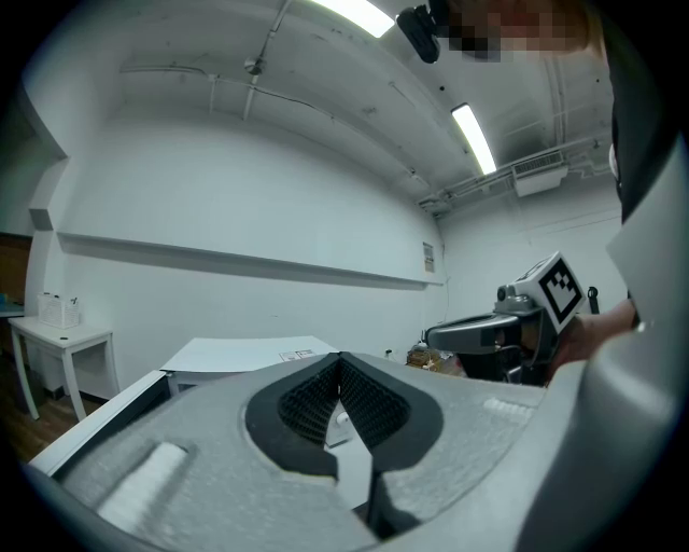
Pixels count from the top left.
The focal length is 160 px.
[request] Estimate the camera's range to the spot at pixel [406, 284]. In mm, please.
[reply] 2569 mm
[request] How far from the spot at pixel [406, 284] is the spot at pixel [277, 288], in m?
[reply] 1.999 m
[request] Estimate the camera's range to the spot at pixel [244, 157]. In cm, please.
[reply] 126.0 cm
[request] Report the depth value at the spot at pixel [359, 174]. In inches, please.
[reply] 83.1 in
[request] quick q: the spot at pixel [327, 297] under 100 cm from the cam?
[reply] No
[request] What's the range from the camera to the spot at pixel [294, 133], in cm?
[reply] 159.9 cm
